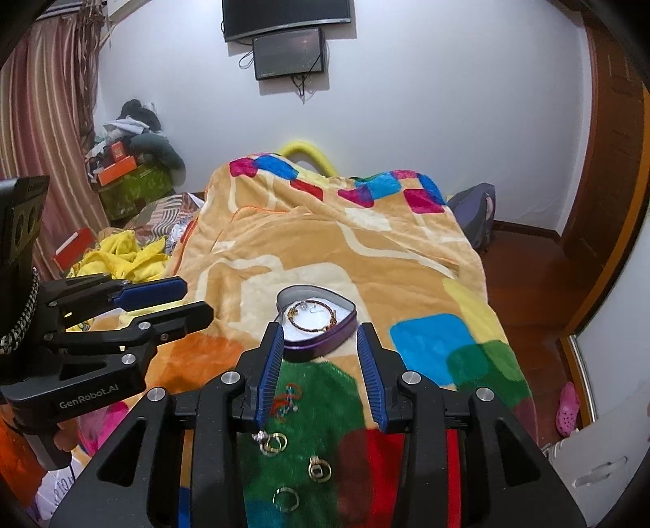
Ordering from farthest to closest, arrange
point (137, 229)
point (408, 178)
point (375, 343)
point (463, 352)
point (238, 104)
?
point (238, 104) → point (137, 229) → point (408, 178) → point (463, 352) → point (375, 343)

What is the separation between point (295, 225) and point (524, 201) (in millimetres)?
1805

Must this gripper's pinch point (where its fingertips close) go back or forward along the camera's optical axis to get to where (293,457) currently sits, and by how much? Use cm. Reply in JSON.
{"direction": "forward", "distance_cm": 4.8}

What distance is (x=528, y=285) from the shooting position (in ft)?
3.580

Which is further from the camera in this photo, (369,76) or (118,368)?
(369,76)

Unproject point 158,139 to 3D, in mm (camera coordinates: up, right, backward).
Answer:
(901, -1099, -1309)

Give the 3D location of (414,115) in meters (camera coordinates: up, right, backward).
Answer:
(0.881, 0.555, -1.162)

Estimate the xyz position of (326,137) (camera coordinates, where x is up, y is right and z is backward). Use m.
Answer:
(0.790, 0.058, -1.355)

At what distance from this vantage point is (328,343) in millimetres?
267

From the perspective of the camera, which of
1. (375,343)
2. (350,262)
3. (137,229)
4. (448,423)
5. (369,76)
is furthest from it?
(369,76)

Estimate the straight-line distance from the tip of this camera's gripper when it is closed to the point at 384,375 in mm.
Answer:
53

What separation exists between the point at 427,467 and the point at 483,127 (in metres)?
1.693

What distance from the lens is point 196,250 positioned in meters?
0.593

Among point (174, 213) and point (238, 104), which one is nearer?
point (174, 213)

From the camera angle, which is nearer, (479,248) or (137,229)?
(137,229)

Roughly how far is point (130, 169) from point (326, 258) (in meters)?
1.579

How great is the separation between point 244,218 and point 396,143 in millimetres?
1129

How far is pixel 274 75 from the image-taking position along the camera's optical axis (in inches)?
42.25

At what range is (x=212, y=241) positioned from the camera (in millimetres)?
596

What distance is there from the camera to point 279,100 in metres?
1.238

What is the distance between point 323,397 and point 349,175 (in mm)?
1466

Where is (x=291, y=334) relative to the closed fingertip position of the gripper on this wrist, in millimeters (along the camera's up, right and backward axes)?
(-34, -29, -135)

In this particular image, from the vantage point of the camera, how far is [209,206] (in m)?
0.690

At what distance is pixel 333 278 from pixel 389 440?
241 millimetres

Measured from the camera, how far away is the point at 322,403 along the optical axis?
22.0cm

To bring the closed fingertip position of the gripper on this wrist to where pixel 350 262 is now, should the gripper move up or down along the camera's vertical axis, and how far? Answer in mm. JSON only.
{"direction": "up", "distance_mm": 47}

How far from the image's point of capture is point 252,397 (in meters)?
0.072
